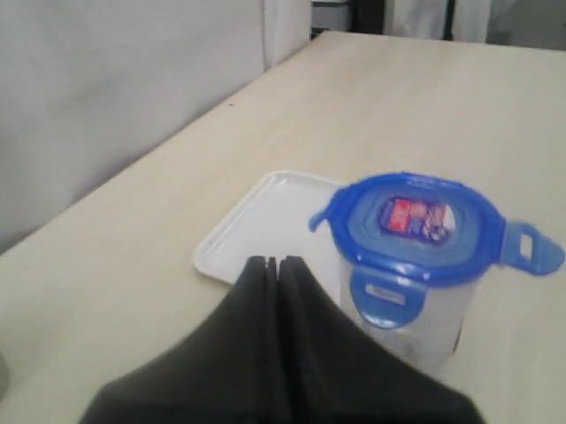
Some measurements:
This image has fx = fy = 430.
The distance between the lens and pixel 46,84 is 19.1 inches.
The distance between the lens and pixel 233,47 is 30.2 inches.
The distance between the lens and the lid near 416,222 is 8.5 inches.
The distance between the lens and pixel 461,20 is 42.2 inches.
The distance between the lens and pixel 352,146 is 23.2 inches.
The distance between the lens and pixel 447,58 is 31.7 inches.
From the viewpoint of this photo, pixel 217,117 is 27.5 inches away.
